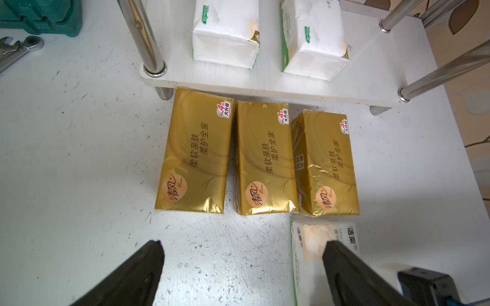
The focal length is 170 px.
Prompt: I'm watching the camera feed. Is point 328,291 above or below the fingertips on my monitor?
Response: below

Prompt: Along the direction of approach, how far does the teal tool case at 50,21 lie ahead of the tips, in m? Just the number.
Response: 0.259

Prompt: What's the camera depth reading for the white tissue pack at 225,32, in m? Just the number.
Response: 0.215

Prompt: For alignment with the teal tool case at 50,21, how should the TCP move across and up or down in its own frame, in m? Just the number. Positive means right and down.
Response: (-0.300, -0.138)

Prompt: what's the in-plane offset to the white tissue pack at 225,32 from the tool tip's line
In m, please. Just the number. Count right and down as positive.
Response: (-0.023, -0.117)

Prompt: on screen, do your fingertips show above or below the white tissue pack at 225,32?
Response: below

